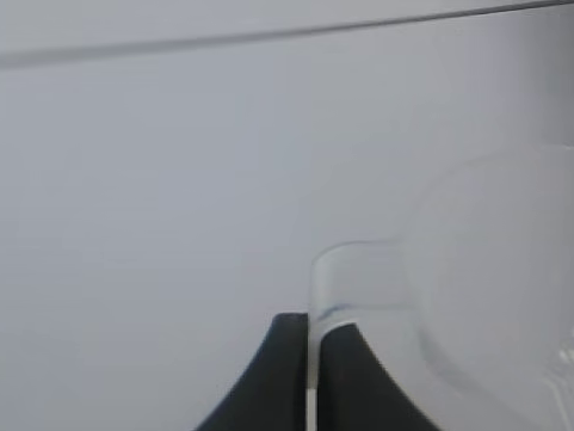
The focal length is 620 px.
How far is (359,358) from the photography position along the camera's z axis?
99 millimetres

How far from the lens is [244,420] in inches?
3.22

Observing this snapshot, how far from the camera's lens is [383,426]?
7.9 cm

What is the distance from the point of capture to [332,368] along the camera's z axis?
0.097 metres

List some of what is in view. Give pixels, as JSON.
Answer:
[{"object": "rice scoop", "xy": [526, 299]}]

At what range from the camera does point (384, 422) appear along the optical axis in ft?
0.264

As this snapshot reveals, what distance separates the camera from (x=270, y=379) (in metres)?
0.093

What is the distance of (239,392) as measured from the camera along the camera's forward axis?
0.289 feet

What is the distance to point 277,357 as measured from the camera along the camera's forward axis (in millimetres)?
100
